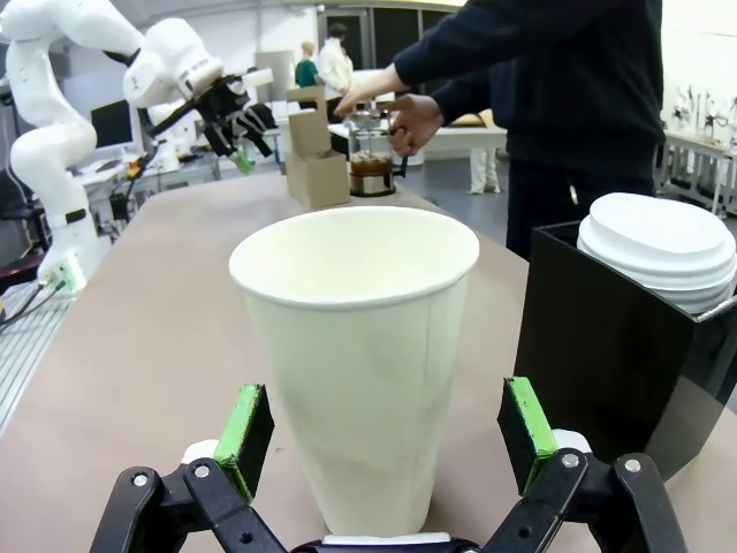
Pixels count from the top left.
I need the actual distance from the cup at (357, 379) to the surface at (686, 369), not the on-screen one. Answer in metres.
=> 0.132 metres
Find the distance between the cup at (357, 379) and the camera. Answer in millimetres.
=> 126 millimetres
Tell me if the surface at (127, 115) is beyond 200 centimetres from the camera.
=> yes
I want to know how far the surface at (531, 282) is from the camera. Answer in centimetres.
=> 22.4 centimetres
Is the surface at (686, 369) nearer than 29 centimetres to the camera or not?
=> yes
